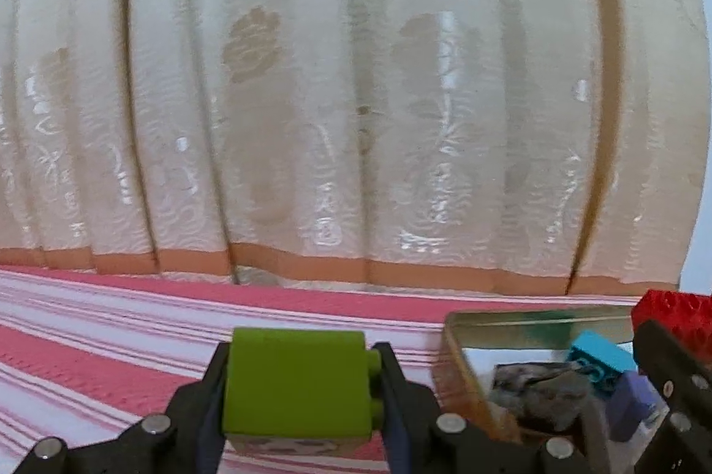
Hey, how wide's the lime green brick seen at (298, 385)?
37mm
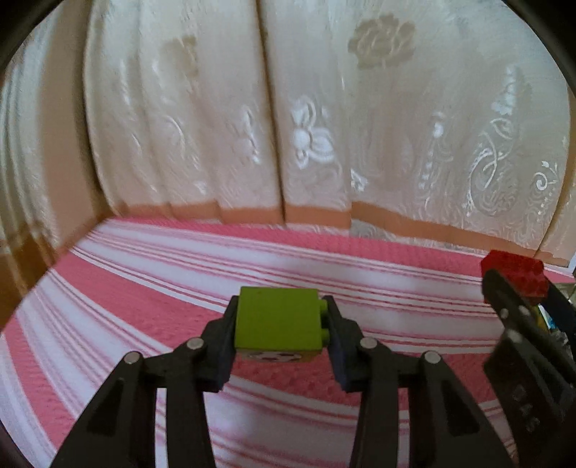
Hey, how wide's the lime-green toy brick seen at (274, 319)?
37mm
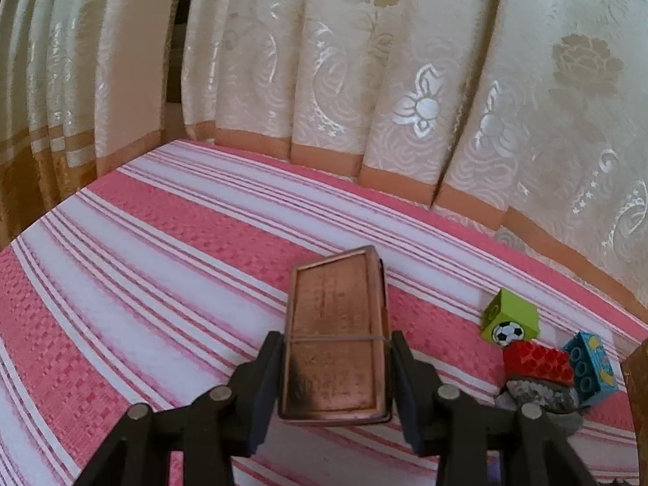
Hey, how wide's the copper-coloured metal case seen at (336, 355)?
42mm
